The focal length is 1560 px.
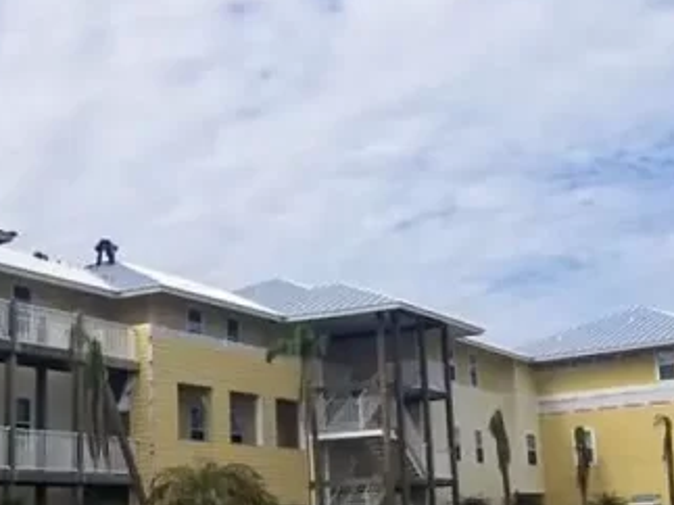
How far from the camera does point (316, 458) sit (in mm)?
46910

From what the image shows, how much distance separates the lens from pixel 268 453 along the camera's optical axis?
44.5 meters

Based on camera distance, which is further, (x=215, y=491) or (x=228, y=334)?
(x=228, y=334)

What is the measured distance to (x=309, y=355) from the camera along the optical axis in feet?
152

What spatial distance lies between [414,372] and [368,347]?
172 centimetres

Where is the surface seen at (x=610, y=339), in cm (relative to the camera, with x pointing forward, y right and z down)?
(6042, 1046, 330)

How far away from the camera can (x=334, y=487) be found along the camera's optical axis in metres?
47.0

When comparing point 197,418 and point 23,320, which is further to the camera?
point 197,418

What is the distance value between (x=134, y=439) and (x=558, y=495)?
25.6 metres

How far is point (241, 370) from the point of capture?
4403cm

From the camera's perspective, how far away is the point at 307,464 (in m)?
46.6

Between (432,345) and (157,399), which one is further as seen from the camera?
(432,345)

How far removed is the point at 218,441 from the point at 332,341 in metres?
8.36

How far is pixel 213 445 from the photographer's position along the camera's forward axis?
138 ft

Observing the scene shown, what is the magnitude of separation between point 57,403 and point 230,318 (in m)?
8.14

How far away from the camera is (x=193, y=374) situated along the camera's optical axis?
4146cm

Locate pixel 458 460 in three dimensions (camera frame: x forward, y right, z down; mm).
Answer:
(50961, 3891, 6671)

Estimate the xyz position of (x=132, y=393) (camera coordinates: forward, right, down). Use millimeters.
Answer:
(39320, -5127, 3521)

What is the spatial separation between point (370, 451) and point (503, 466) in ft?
17.7

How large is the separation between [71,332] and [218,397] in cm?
731

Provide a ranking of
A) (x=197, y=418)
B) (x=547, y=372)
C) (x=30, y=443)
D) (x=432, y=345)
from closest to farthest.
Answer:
(x=30, y=443), (x=197, y=418), (x=432, y=345), (x=547, y=372)

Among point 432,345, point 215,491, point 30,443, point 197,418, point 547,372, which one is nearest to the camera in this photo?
point 215,491

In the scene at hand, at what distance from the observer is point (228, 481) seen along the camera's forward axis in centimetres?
2217
